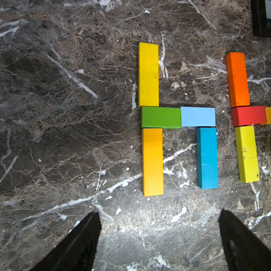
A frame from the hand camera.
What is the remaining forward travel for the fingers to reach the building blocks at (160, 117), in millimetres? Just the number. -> 149
